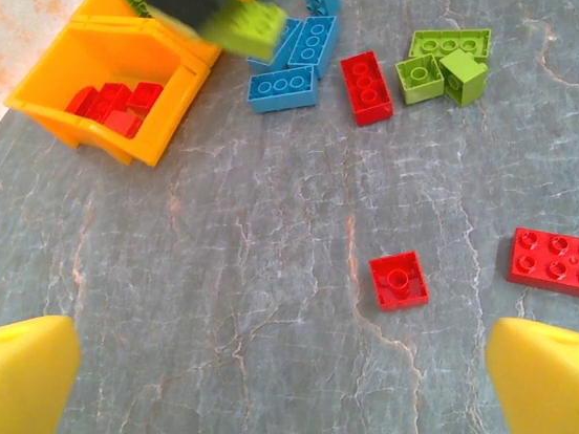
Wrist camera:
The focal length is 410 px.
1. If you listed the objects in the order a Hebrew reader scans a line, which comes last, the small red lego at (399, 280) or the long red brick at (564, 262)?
the small red lego
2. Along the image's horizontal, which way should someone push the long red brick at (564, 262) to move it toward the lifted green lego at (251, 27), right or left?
left
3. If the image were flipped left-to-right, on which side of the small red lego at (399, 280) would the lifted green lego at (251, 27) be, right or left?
right
